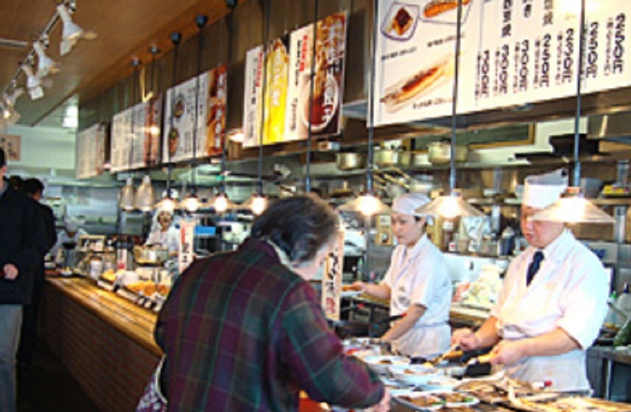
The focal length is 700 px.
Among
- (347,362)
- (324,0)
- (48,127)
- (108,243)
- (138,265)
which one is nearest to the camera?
(347,362)

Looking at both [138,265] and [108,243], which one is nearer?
[138,265]

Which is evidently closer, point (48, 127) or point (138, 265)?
point (138, 265)

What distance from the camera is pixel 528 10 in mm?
3331

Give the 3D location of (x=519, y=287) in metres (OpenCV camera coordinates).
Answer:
(1.12, 0.44, 3.81)

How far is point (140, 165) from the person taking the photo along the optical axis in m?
9.17

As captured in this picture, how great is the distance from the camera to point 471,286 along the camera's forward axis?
23.6 feet

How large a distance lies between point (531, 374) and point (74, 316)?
5.24 metres

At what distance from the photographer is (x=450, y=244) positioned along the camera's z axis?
8.59 m

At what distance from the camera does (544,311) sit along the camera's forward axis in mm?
3546

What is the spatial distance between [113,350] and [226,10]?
134 inches

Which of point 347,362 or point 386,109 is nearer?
point 347,362

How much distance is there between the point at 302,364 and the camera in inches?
83.9

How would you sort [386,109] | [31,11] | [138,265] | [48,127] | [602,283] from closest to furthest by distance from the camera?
1. [602,283]
2. [386,109]
3. [31,11]
4. [138,265]
5. [48,127]

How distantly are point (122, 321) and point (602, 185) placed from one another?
15.8 ft

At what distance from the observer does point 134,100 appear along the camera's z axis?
986 centimetres

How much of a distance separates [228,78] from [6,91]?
6.41 meters

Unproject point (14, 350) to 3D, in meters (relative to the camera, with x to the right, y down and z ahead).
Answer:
(-2.12, 1.02, 4.96)

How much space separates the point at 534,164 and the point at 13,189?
5.14 metres

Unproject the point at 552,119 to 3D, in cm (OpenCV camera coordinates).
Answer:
(123, -45, 361)

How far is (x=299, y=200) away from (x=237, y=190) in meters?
11.8

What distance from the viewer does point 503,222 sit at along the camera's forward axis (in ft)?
26.6

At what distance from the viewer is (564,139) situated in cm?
642
